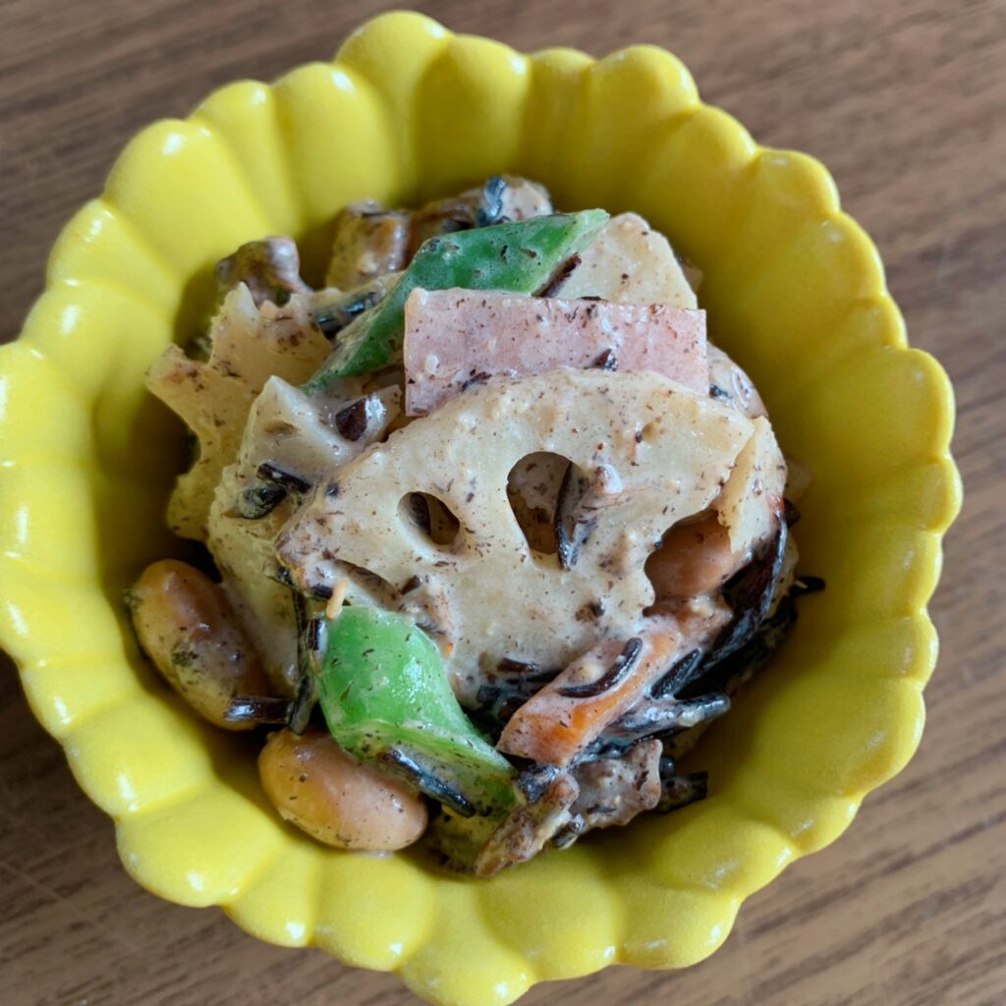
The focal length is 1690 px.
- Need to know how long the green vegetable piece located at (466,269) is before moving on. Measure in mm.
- ~30 mm
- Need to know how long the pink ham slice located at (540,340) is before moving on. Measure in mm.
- ~25 mm
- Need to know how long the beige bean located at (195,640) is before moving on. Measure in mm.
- ~17 mm
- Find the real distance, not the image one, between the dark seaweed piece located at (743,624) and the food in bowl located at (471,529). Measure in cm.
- ~2.9 cm
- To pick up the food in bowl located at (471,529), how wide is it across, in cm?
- ~5.9 cm
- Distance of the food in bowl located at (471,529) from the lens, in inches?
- ~5.6 in
